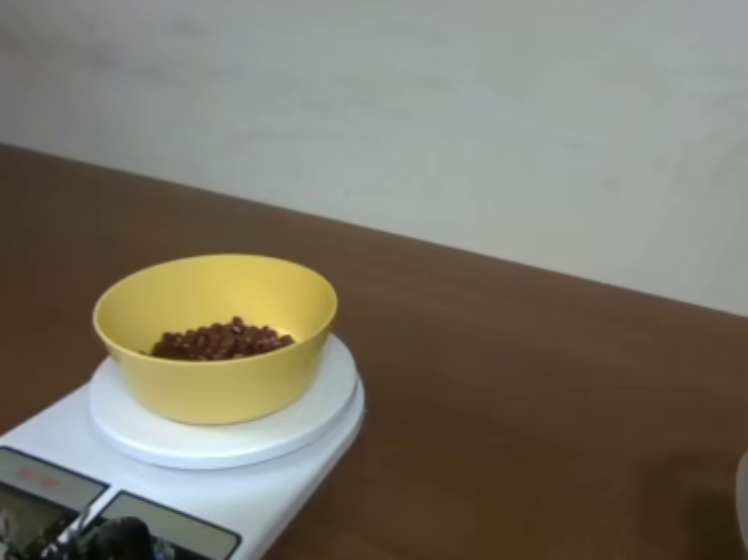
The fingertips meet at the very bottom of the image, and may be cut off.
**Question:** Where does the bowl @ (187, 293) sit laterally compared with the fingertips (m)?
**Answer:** Left 0.17 m

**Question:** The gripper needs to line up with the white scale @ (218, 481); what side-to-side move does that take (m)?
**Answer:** Left 0.12 m

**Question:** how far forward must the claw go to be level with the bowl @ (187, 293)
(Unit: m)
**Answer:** Around 0.28 m

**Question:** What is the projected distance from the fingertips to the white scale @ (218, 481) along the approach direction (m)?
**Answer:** Around 0.17 m

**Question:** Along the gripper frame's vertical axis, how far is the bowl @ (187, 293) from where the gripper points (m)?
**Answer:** Down 0.07 m

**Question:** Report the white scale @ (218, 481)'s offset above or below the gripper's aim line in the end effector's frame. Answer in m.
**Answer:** Down 0.13 m

